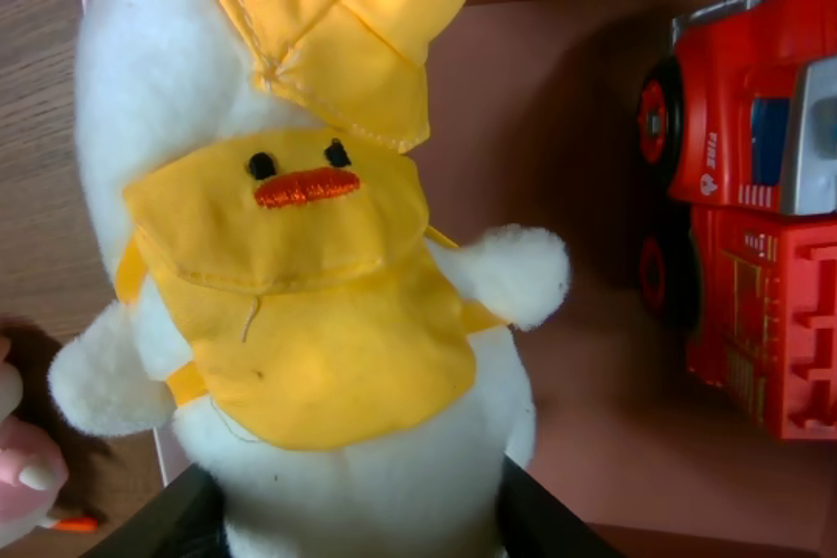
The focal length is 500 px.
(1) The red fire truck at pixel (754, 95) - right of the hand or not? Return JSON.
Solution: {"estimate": true}
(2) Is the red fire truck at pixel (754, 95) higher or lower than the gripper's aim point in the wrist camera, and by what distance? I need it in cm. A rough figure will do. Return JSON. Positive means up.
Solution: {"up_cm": 6}
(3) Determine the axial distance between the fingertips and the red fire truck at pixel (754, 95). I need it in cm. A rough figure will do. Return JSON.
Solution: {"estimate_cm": 3}
